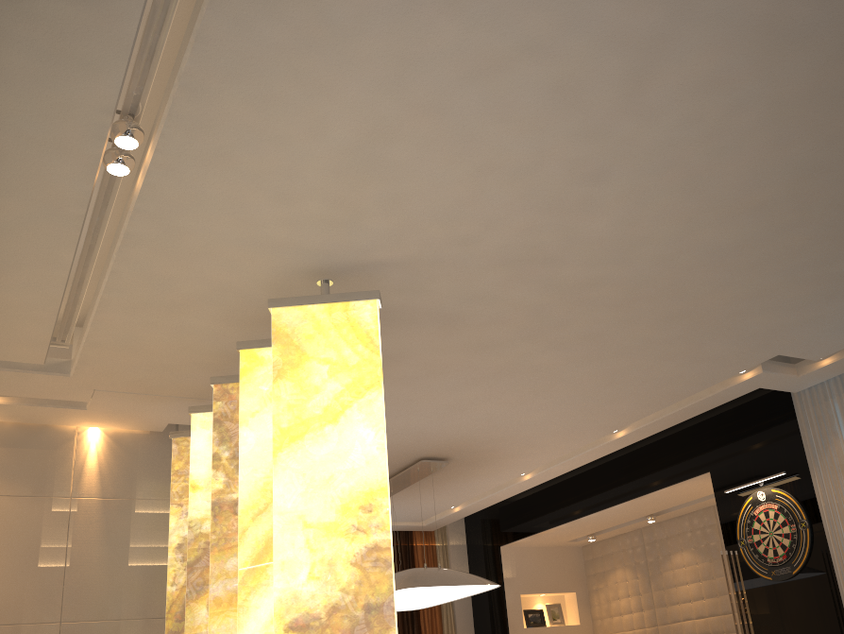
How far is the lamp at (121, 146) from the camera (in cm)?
285.2
